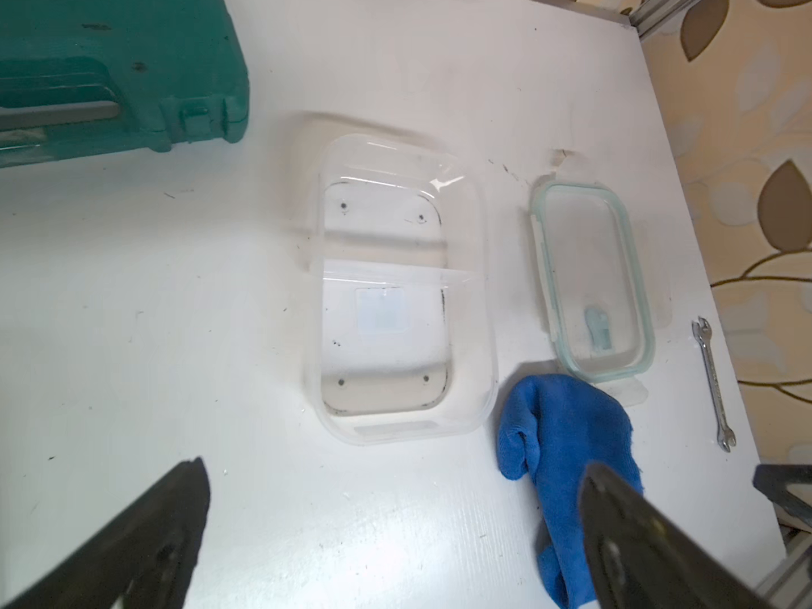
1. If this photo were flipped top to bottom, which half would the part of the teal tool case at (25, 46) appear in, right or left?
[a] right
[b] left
b
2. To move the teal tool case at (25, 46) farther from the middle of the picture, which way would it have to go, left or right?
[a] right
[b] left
b
